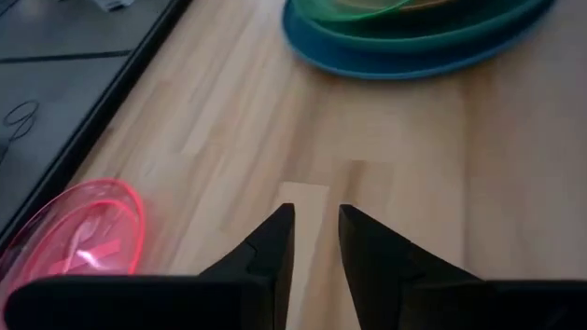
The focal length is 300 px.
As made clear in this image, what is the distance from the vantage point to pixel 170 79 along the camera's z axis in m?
0.393

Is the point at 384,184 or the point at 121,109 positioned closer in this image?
the point at 384,184

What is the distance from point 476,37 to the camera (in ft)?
0.785

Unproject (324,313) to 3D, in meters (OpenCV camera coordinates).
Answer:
(0.020, 0.096, 0.194)

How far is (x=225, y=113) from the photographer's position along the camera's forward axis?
0.327 metres

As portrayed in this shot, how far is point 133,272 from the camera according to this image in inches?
9.71

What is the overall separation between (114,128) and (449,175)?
36.9 cm

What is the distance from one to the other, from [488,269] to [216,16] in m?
0.457

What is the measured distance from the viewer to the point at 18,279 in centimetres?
27.4

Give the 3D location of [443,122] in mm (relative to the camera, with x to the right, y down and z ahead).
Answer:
(122, -35, 245)

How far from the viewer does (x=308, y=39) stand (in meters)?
0.317

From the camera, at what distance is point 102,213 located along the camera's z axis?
293 millimetres

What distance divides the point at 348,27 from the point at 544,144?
0.611ft

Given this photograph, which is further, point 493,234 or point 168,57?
point 168,57

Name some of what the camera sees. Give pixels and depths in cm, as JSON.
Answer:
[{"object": "pink plate", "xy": [73, 235], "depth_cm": 28.7}]

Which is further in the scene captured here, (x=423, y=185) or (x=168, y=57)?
(x=168, y=57)

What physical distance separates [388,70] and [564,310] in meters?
0.255

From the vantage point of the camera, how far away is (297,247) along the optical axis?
0.223 metres
